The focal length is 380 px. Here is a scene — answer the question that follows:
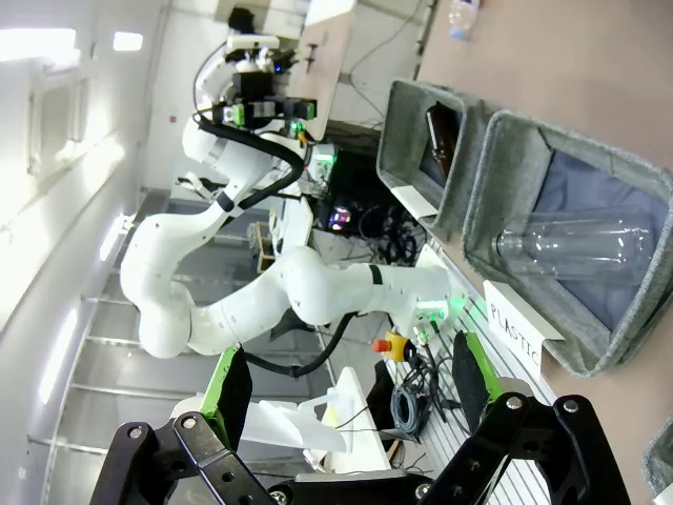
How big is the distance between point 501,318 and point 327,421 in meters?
0.967

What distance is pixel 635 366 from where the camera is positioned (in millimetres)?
327

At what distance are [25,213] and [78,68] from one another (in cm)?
138.7

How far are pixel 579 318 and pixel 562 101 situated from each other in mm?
305

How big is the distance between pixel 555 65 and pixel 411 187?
1.232 feet

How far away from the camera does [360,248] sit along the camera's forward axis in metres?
3.013

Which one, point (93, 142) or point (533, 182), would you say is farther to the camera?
point (93, 142)

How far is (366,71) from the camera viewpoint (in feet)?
5.405

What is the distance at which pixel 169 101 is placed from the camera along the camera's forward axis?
475.8 cm

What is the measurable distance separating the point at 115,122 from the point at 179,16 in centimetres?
186.7

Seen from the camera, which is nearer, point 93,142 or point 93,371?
point 93,371

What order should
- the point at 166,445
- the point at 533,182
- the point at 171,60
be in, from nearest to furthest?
the point at 166,445
the point at 533,182
the point at 171,60

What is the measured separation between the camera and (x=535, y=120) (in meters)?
0.386

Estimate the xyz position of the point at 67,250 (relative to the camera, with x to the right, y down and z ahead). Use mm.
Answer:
(-2424, -86, 2861)

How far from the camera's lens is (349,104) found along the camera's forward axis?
1.740m

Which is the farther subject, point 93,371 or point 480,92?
point 93,371

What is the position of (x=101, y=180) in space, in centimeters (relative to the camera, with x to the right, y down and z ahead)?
(-249.3, -84.6, 347.2)

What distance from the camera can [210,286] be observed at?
13.682 feet

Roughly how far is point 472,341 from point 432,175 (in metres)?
0.699

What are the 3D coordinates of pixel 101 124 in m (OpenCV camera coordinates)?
(-2.423, -1.395, 3.255)

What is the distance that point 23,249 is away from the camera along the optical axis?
2.085 m

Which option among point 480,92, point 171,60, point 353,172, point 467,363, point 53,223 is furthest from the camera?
point 171,60

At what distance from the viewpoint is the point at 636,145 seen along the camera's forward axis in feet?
1.115
